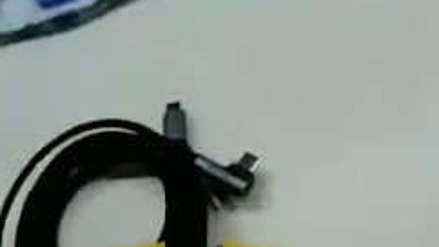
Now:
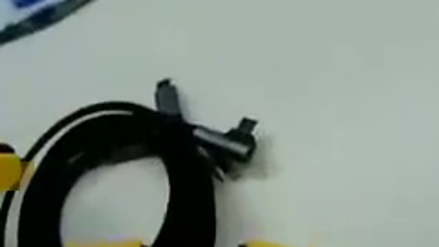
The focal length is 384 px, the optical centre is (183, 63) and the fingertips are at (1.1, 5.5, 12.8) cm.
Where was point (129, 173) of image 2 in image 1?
[128, 190]
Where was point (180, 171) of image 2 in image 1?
[177, 194]
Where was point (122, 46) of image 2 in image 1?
[139, 59]
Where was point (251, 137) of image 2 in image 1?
[250, 173]
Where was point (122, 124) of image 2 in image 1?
[125, 142]
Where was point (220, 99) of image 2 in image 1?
[226, 127]
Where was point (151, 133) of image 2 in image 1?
[153, 153]
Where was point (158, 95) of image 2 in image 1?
[167, 117]
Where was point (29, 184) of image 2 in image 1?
[29, 192]
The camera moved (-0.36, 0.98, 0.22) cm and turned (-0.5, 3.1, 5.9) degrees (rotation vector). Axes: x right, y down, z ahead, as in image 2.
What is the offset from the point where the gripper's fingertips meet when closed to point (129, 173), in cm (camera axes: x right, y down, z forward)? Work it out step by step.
In image 1: (128, 190)
Lens distortion: too large to triangulate
Estimated depth ≈ 16.7 cm
Right of the camera ≈ -2.4 cm
Down from the camera ≈ 5.0 cm
From the fingertips = (right, down, depth) - fingertips = (-2.4, 5.0, 16.7) - (1.1, 5.5, 12.8) = (-3.5, -0.5, 3.9) cm
Would closing now pinch that exact spot? no
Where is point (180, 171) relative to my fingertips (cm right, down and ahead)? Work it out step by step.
In image 1: (177, 194)
Lens distortion: too large to triangulate
Estimated depth ≈ 14.1 cm
Right of the camera = (x - centre x) · depth / focal length = (180 - 183) · 14.1 / 384 = -0.1 cm
Down from the camera = (y - centre y) · depth / focal length = (171 - 63) · 14.1 / 384 = 4.0 cm
From the fingertips = (right, down, depth) - fingertips = (-0.1, 4.0, 14.1) - (1.1, 5.5, 12.8) = (-1.2, -1.5, 1.3) cm
Would closing now pinch that exact spot? maybe
